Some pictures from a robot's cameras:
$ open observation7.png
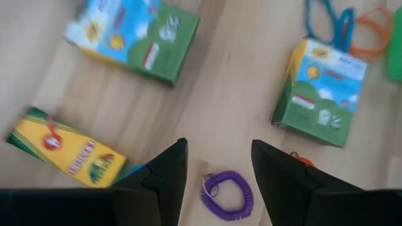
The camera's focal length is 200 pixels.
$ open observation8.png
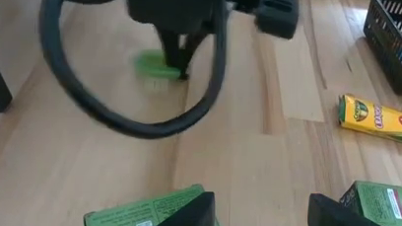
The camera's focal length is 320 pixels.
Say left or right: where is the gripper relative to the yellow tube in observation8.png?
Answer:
left
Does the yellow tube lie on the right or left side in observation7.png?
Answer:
left
